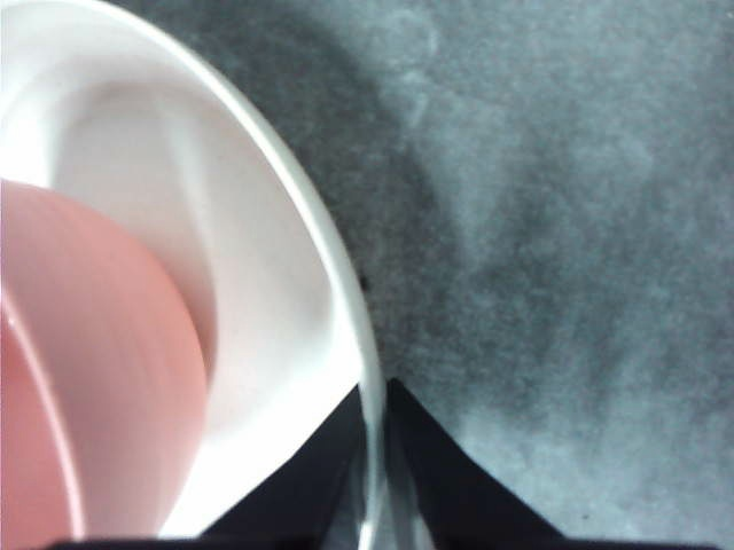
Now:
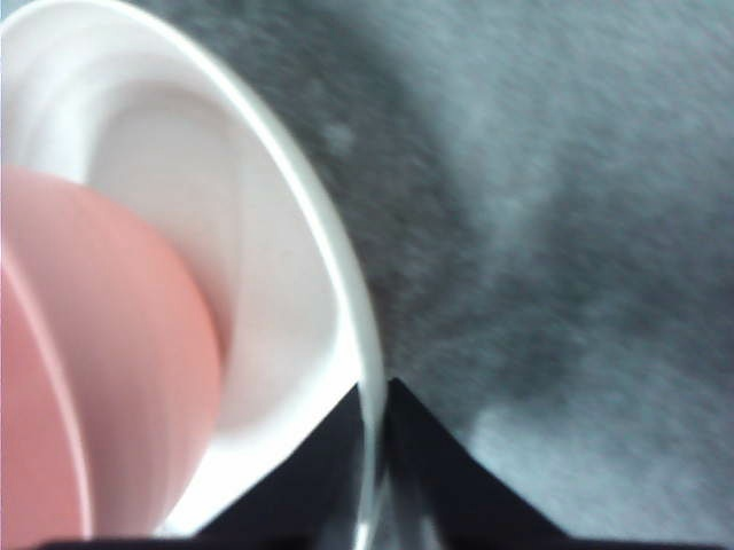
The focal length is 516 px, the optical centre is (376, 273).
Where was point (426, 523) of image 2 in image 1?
on the gripper
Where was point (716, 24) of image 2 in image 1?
out of view
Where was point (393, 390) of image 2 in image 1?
on the gripper
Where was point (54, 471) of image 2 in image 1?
out of view
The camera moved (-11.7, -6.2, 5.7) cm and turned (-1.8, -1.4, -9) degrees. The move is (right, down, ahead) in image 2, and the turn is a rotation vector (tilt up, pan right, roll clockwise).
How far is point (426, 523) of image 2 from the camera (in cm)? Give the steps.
Match in image 1: it moves with the camera, so can't triangulate
Estimated depth ≈ 7.8 cm
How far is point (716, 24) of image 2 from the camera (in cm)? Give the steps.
Match in image 1: out of view, so can't triangulate
Estimated depth ≈ 8.7 cm
